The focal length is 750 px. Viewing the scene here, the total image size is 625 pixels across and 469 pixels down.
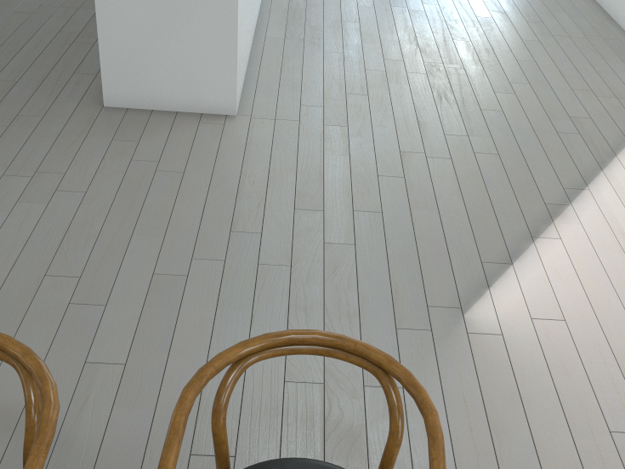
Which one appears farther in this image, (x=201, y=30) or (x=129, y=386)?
(x=201, y=30)

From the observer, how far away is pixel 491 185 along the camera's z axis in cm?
363

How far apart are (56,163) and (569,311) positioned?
92.3 inches

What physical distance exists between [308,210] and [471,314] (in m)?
0.89

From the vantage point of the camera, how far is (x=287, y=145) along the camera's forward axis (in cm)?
382

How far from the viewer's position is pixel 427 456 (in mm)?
2301

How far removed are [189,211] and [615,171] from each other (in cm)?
218

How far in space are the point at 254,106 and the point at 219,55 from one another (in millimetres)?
400

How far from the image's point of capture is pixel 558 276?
307 centimetres

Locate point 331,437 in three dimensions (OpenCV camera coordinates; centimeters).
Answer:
(6, 62, 234)

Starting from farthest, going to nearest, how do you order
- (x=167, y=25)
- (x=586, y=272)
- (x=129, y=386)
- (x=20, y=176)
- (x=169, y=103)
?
1. (x=169, y=103)
2. (x=167, y=25)
3. (x=20, y=176)
4. (x=586, y=272)
5. (x=129, y=386)

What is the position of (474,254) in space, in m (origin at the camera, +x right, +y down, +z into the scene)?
(0.68, 0.09, 3.15)

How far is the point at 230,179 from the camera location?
3.51m

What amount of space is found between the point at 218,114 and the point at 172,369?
73.3 inches

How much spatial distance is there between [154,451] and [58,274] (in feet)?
3.04

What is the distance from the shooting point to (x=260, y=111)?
13.4 ft

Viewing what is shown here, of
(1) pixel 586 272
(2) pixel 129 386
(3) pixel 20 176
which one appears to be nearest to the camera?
(2) pixel 129 386

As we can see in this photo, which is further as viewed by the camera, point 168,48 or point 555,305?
point 168,48

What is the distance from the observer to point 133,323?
2.69 meters

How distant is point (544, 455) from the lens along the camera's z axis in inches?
91.8

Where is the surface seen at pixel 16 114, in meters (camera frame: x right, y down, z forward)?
(-1.51, -0.62, 3.88)

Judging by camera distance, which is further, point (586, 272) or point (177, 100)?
point (177, 100)

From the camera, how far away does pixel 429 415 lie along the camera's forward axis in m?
1.50
